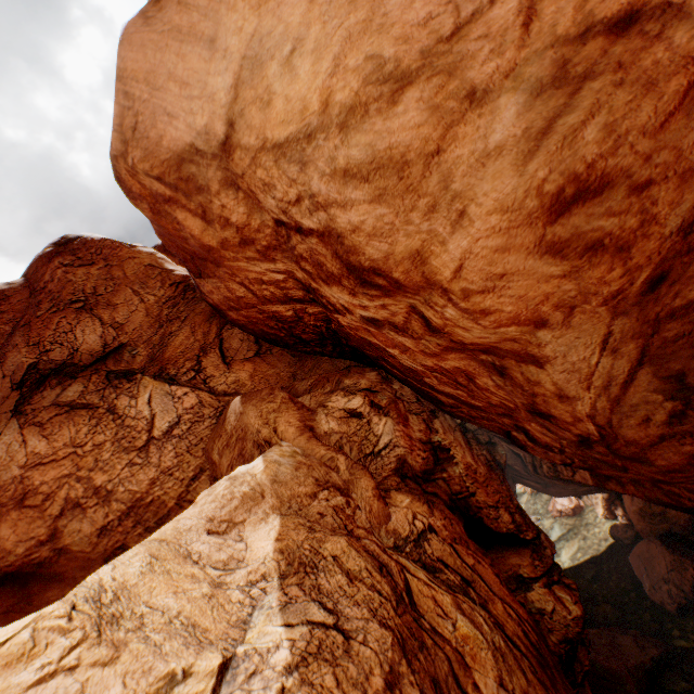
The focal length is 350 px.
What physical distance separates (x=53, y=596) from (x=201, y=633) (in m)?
9.93

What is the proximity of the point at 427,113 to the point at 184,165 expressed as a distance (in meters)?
6.80

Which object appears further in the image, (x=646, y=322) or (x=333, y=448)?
(x=333, y=448)

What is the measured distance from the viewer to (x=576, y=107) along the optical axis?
19.8 ft

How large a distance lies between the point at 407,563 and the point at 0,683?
7.60m

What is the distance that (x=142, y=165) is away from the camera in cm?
969

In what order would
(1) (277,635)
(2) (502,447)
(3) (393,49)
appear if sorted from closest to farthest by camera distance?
1. (1) (277,635)
2. (3) (393,49)
3. (2) (502,447)

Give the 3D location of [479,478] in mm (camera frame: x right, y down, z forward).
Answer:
(5024, 4983, 13125)

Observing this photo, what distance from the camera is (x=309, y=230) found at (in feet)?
29.8

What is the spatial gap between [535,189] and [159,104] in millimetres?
9333

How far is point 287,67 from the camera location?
281 inches

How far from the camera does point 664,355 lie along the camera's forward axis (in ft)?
24.4

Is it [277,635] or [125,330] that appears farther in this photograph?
[125,330]

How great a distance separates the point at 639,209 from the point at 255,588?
10.3m

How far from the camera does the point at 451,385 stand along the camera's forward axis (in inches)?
459

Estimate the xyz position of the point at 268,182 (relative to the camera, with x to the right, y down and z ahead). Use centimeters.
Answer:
(-193, -404, 854)

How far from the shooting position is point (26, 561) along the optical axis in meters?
11.6

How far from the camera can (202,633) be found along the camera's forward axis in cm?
600

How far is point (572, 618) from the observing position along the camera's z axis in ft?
37.4

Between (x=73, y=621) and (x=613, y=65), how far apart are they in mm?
13436

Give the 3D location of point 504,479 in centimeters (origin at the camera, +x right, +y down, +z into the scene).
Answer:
(665, 560, 1462)

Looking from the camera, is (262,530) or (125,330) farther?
(125,330)

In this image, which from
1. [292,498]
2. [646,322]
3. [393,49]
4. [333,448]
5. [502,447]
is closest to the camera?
[393,49]
